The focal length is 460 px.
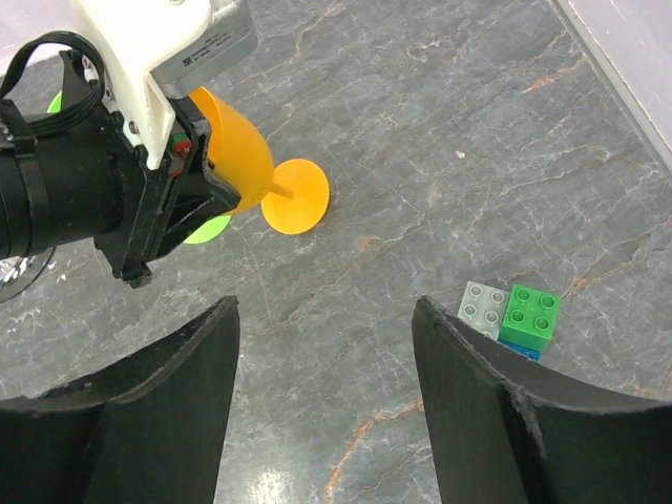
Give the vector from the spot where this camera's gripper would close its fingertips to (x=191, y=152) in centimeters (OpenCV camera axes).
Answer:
(-5.9, -6.0, 4.5)

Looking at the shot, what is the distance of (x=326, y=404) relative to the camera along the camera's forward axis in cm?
37.3

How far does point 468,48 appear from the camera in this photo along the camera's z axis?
19.17 inches

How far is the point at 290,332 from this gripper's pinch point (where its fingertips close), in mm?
264

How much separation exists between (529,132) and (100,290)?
45.7 centimetres

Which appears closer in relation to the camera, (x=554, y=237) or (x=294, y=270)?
(x=554, y=237)

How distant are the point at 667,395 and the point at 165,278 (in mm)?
436

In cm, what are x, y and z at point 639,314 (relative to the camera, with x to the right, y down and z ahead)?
(23.3, 4.8, 34.8)

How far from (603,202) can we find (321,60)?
0.33 m

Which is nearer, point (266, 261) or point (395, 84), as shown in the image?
point (266, 261)

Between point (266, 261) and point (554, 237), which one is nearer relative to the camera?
point (554, 237)

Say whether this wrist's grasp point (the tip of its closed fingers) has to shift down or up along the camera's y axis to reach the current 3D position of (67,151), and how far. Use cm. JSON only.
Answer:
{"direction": "up", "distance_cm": 5.8}

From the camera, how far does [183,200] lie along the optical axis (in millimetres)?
248

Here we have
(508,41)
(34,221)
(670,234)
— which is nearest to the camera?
(34,221)

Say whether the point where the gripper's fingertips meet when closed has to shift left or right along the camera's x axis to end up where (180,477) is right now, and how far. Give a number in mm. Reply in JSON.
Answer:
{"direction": "left", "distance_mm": 27}

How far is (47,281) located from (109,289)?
8.4 cm

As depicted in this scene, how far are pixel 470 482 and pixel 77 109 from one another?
0.20 m

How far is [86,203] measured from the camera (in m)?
0.19

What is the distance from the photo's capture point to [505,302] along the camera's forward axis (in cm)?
33.6

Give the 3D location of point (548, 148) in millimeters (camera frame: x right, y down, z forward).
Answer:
(196, -95, 420)

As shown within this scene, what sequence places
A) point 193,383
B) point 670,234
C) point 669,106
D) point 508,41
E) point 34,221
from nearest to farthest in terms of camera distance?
point 193,383 < point 34,221 < point 670,234 < point 669,106 < point 508,41

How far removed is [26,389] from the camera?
1.448 feet

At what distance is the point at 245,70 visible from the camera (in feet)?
1.80

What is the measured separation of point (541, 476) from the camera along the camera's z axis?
0.06m

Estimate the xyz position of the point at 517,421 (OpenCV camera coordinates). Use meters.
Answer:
(0.027, 0.025, 0.067)

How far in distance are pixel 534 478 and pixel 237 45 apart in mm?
165

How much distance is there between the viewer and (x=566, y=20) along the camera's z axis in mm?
477
